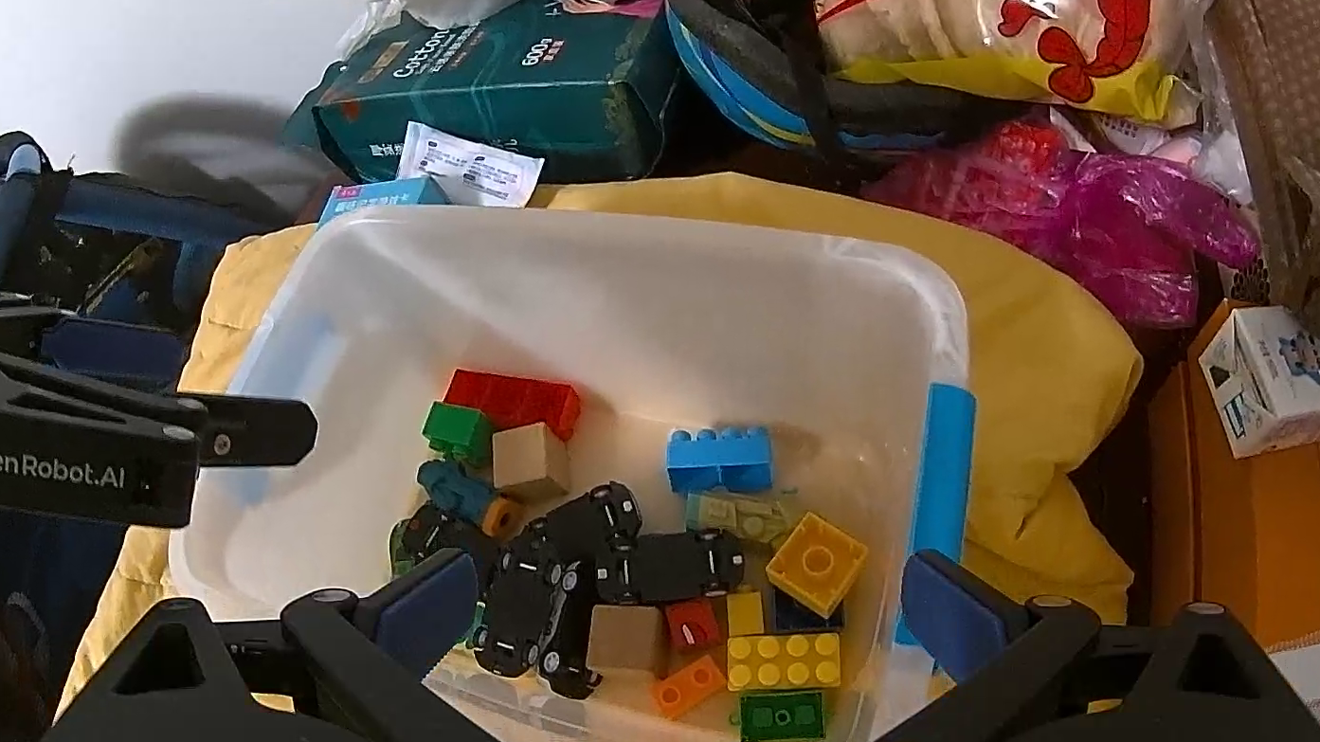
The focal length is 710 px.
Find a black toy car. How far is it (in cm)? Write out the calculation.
Pixel: (676, 568)
Opposite edges: (594, 575), (744, 560)
Size in pixels = √((744 − 594)² + (575 − 560)²) = 151 px
Physical size ≈ 6.9 cm
Depth = focal length × physical size / size in pixels = 710 × 6.9 / 151 = 32.4 cm
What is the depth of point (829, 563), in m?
0.295
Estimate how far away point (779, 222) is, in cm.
35.7
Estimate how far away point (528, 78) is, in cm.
41.0
